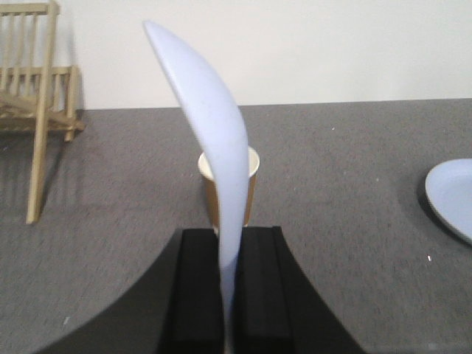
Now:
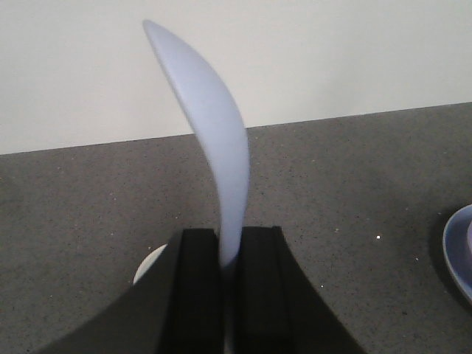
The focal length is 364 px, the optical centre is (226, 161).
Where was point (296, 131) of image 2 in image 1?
[321, 109]
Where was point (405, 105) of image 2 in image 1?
[417, 96]
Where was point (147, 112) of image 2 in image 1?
hidden
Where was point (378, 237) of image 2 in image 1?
[376, 179]
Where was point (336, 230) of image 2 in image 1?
[343, 173]
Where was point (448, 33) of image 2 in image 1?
[453, 35]
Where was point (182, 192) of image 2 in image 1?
hidden
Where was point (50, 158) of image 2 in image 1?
[128, 114]
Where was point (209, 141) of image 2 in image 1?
moved
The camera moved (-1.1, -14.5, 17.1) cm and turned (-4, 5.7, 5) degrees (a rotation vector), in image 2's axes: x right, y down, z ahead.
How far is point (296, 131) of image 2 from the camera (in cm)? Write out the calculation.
Match in image 1: (321, 109)
Lens distortion: small
With the camera's turn undone = (321, 109) rotated by (4, -5.7, -5) degrees = (278, 78)
Disparity in y = 78 - 131 = -53 px
Pixels from centre = 78 - 161 = -83 px
Depth = (focal length × move down - pixels from centre × move ahead) / disparity = (364 × (-14.5) - (-83) × 17.1) / (-53) = (-5278 - (-1419.3)) / (-53) = -3858.7 / (-53) = 72.8 cm
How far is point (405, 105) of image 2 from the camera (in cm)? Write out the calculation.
Match in image 1: (417, 96)
Lens distortion: small
With the camera's turn undone = (417, 96) rotated by (4, -5.7, -5) degrees = (368, 58)
Disparity in y = 58 - 105 = -47 px
Pixels from centre = 58 - 161 = -103 px
Depth = (focal length × move down - pixels from centre × move ahead) / disparity = (364 × (-14.5) - (-103) × 17.1) / (-47) = (-5278 - (-1761.3)) / (-47) = -3516.7 / (-47) = 74.8 cm
